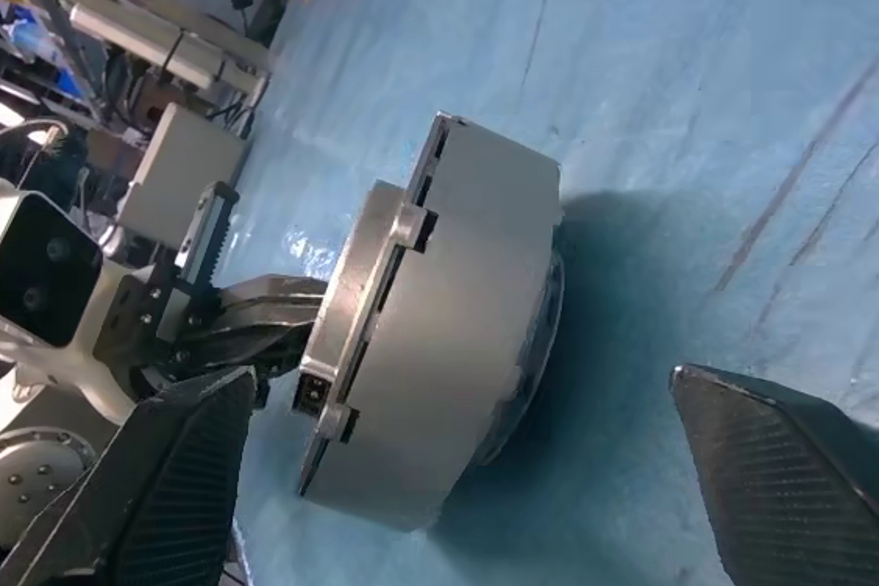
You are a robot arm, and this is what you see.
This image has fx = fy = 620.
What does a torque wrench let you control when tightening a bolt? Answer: How much turning force is applied
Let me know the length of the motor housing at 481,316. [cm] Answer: 8.7 cm
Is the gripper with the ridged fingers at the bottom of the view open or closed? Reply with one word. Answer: Open
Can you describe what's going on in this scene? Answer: A grey metal part with a flat, angular casing is over a scuffed light blue surface, and another robot's dark gripper is touching it from the left. Two dark ridged fingers reach in from the bottom corners of the view. Robot arm parts, cables and other equipment fill the background at the upper left.
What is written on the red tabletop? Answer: The tabletop is blue, with no visible writing.
